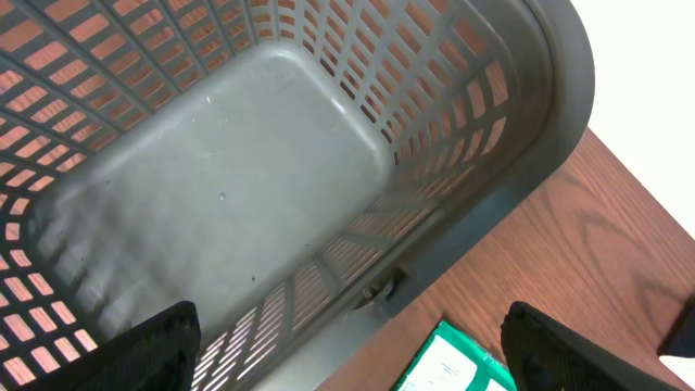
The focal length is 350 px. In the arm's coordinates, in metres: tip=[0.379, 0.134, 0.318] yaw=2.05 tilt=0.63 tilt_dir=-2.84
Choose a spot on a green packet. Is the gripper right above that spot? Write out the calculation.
Green packet: pixel (452, 365)
Going straight down, the gripper lands at: (312, 269)
Error right in the picture ≈ 0.165 m
Error up in the picture ≈ -0.108 m
Picture right, in the arm's axes = (cos(yaw), sin(yaw)) = (cos(2.05), sin(2.05)) = (-0.461, 0.887)
Picture up, in the arm's axes = (-sin(yaw), cos(yaw)) = (-0.887, -0.461)
Move = error right * picture right + error up * picture up = 0.165 * (-0.461, 0.887) + (-0.108) * (-0.887, -0.461) = (0.020, 0.196) m
Target = tip + move = (0.379, 0.134) + (0.020, 0.196) = (0.399, 0.330) m
Length of the move = sqrt(0.020^2 + 0.196^2) = 0.197 m
Lined up (within 0.02 m)? 0.197 >= 0.02, so no
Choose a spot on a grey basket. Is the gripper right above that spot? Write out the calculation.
Grey basket: pixel (242, 202)
Going straight down, the gripper lands at: (312, 269)
Error right in the picture ≈ -0.082 m
Error up in the picture ≈ 0.076 m
Picture right, in the arm's axes = (cos(yaw), sin(yaw)) = (cos(2.05), sin(2.05)) = (-0.461, 0.887)
Picture up, in the arm's axes = (-sin(yaw), cos(yaw)) = (-0.887, -0.461)
Move = error right * picture right + error up * picture up = -0.082 * (-0.461, 0.887) + 0.076 * (-0.887, -0.461) = (-0.030, -0.108) m
Target = tip + move = (0.379, 0.134) + (-0.030, -0.108) = (0.349, 0.026) m
Length of the move = sqrt((-0.030)^2 + (-0.108)^2) = 0.112 m
Lined up (within 0.02 m)? 0.112 >= 0.02, so no
